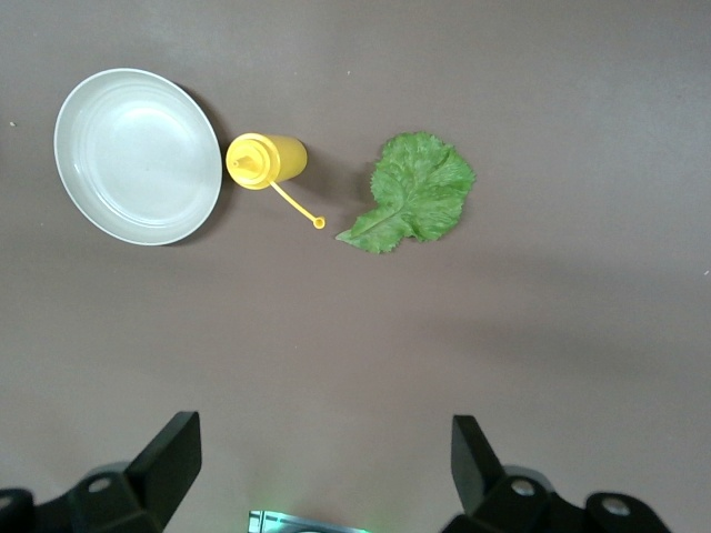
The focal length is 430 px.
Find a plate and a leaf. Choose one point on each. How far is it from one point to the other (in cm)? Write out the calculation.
Plate: at (137, 149), depth ≈ 50.6 cm
Leaf: at (423, 180), depth ≈ 49.1 cm
Gap in the image plane ≈ 33.9 cm
Depth gap = 50.6 - 49.1 = 1.5 cm
Straight-line distance = √(gap in the image plane² + depth gap²) = √(33.9² + 1.5²) = 33.9 cm
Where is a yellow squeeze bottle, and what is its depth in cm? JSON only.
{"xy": [260, 160], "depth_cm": 35.9}
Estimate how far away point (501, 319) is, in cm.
54.3
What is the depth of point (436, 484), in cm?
62.7
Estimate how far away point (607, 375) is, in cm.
55.6
